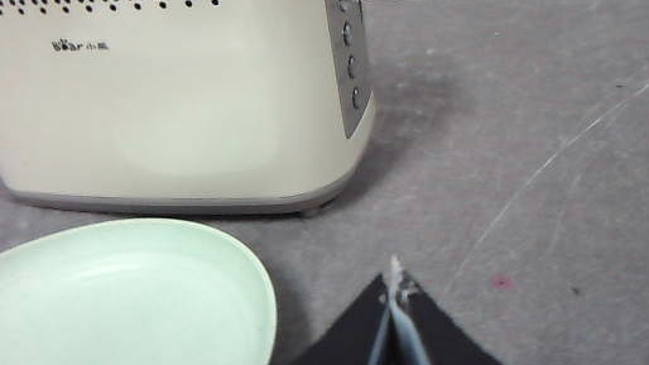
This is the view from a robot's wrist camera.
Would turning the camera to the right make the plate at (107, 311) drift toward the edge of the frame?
Yes.
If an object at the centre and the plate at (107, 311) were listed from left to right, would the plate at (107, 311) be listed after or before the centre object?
Before.
